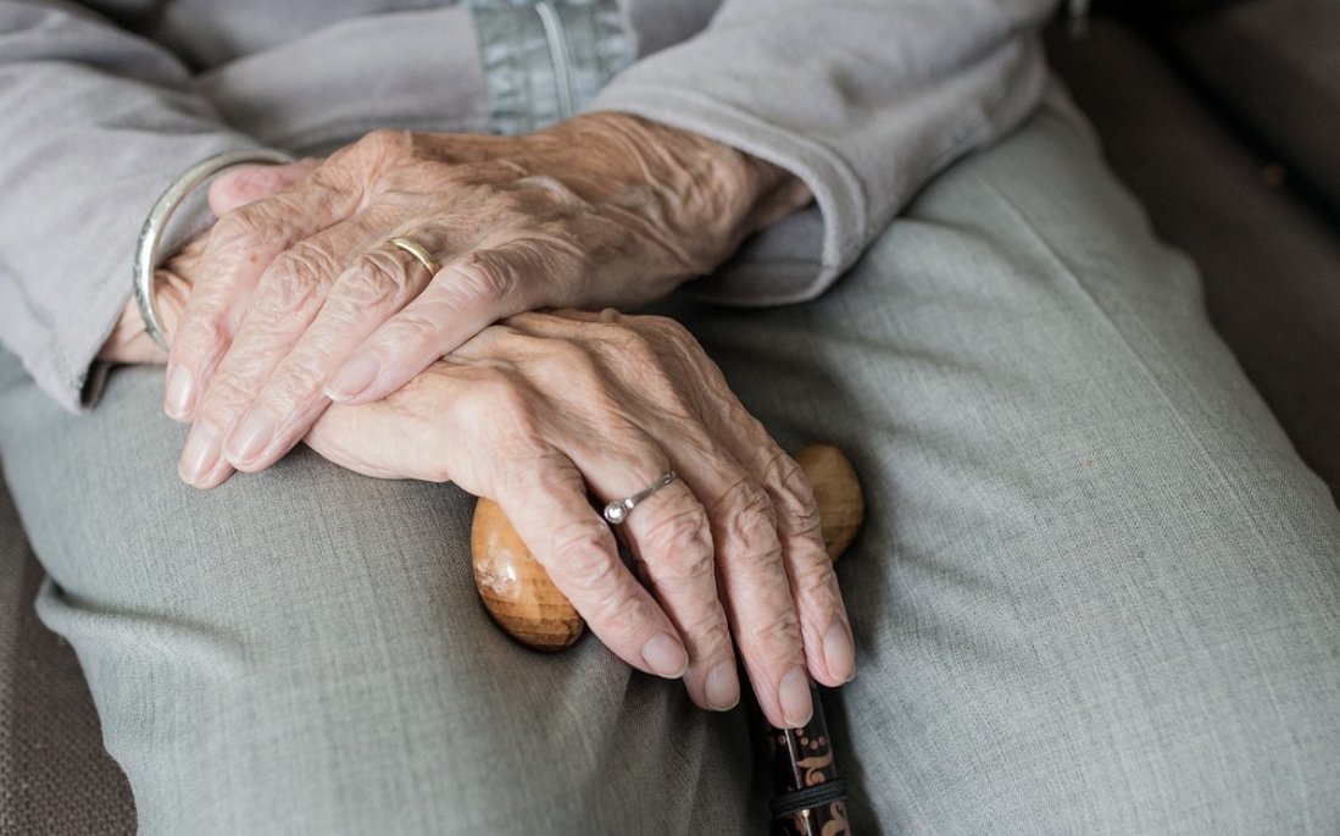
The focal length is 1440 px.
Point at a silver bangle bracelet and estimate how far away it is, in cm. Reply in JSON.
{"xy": [162, 219], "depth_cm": 45.3}
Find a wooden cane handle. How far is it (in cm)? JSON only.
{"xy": [556, 614], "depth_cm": 39.4}
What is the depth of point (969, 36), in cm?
55.8
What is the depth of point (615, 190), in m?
0.490
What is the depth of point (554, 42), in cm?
55.8
